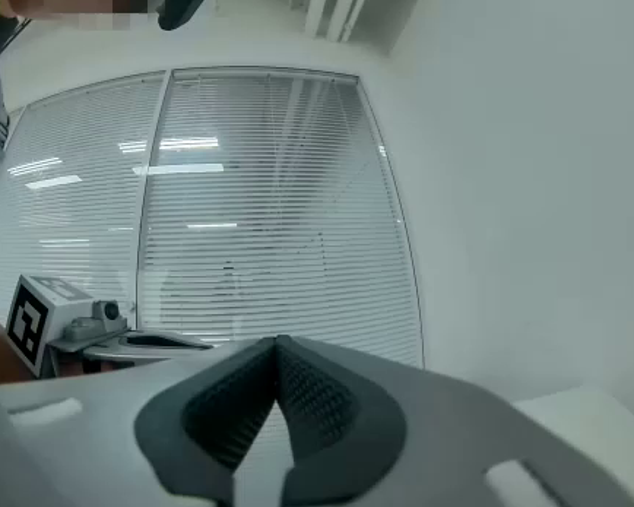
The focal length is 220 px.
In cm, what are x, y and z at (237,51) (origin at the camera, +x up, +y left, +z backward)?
(114.9, 41.2, -89.4)

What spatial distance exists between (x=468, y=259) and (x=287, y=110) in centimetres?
105.8

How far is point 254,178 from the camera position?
826 mm

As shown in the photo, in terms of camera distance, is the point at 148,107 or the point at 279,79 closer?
the point at 148,107

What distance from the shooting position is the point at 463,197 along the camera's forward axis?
0.904 m

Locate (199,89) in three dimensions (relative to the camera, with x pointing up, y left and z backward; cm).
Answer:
(82.1, 56.8, -82.0)

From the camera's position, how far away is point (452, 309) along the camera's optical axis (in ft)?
2.967

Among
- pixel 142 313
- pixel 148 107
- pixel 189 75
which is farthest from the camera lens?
pixel 189 75

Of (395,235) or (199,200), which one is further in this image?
(395,235)

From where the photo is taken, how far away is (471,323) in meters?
0.845

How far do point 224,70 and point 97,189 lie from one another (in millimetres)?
880

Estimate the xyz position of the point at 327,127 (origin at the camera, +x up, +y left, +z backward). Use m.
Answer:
(0.608, -0.070, -0.980)

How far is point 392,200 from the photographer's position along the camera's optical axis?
0.999 metres

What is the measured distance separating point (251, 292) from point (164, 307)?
317 millimetres

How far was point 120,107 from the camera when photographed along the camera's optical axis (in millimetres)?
674

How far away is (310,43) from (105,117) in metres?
1.305

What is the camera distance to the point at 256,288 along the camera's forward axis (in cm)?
75.7

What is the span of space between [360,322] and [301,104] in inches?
41.07

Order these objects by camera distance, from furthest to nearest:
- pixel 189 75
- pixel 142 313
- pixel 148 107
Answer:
pixel 189 75 → pixel 148 107 → pixel 142 313

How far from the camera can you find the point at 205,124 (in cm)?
80.1

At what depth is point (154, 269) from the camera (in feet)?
2.159

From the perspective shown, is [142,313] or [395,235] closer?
[142,313]

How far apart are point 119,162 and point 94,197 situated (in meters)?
0.187
